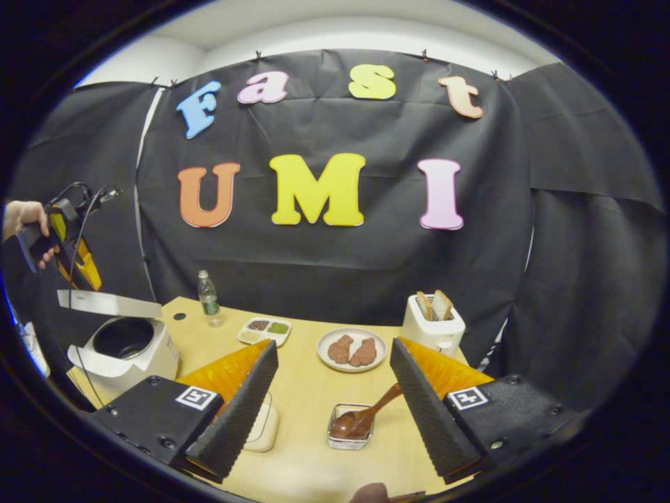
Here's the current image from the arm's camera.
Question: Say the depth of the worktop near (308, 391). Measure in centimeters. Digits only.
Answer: 45.2

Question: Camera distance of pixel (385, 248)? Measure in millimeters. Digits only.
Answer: 848

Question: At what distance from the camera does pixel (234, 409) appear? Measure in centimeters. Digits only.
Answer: 6.3

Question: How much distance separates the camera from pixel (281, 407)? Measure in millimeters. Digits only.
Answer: 388

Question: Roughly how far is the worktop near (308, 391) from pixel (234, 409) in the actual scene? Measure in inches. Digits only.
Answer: 19.9

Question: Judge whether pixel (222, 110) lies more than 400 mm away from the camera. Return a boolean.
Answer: true

